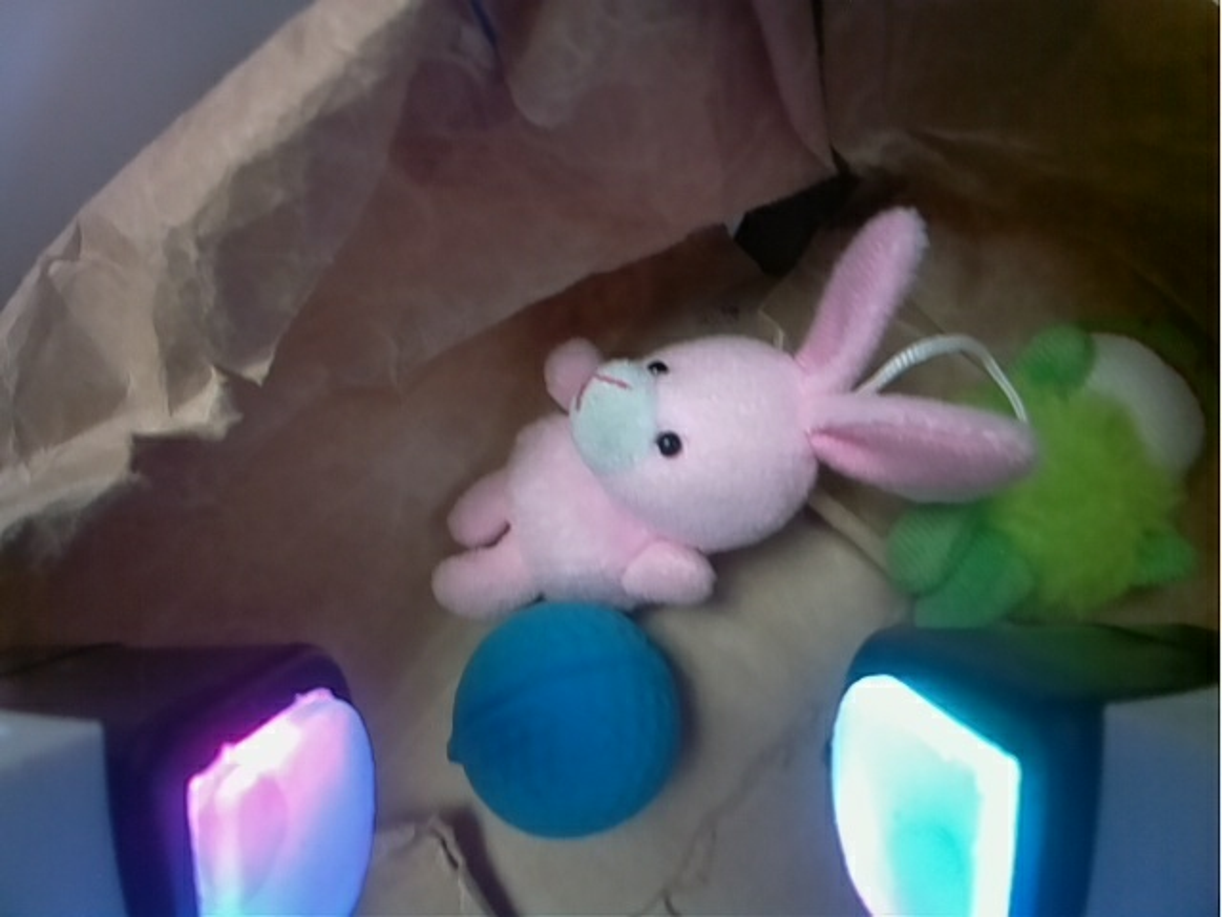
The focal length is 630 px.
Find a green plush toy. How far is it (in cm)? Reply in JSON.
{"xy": [1070, 505], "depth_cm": 9.8}
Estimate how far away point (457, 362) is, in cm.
13.1
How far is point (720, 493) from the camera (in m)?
0.10
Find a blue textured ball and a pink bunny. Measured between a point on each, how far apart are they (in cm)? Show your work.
Blue textured ball: at (568, 719), depth ≈ 10.0 cm
Pink bunny: at (669, 470), depth ≈ 10.0 cm
Gap in the image plane ≈ 4.3 cm
Depth gap = 10.0 - 10.0 = 0.0 cm
Distance = √(gap in the image plane² + depth gap²) = √(4.3² + 0.0²) = 4.3 cm
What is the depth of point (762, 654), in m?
0.13
